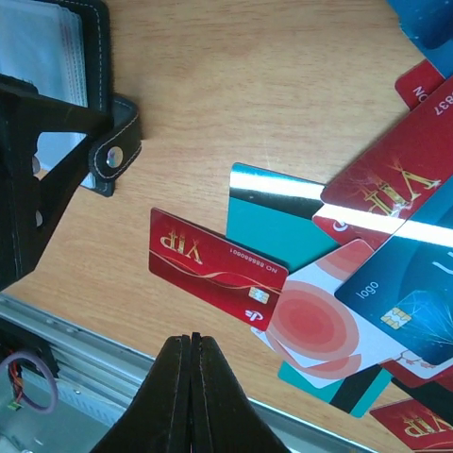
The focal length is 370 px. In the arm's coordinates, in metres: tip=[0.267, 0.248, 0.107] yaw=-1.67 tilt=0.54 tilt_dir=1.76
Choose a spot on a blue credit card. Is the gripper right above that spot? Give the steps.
Blue credit card: at (422, 288)
Where the gripper would land: (300, 193)
Error right in the image ≈ 0.057 m
Error up in the image ≈ -0.026 m
Image right, in the arm's axes = (cos(yaw), sin(yaw)) = (cos(-1.67), sin(-1.67)) = (-0.099, -0.995)
Image up, in the arm's axes = (-sin(yaw), cos(yaw)) = (0.995, -0.099)
Move = error right × image right + error up × image up = 0.057 × (-0.099, -0.995) + (-0.026) × (0.995, -0.099) = (-0.032, -0.054) m
New position = tip + move = (0.267, 0.248) + (-0.032, -0.054) = (0.235, 0.194) m
Distance to move = √((-0.032)² + (-0.054)²) = 0.063 m
Lined up (within 0.02 m)? 0.063 ≥ 0.02, so no
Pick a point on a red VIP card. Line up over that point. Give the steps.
Red VIP card: at (221, 273)
Where the gripper would land: (300, 193)
Error right in the image ≈ -0.035 m
Error up in the image ≈ -0.062 m
Image right, in the arm's axes = (cos(yaw), sin(yaw)) = (cos(-1.67), sin(-1.67)) = (-0.099, -0.995)
Image up, in the arm's axes = (-sin(yaw), cos(yaw)) = (0.995, -0.099)
Move = error right × image right + error up × image up = -0.035 × (-0.099, -0.995) + (-0.062) × (0.995, -0.099) = (-0.058, 0.041) m
New position = tip + move = (0.267, 0.248) + (-0.058, 0.041) = (0.209, 0.289) m
Distance to move = √((-0.058)² + 0.041²) = 0.071 m
Lined up before moving (within 0.02 m)? 0.071 ≥ 0.02, so no
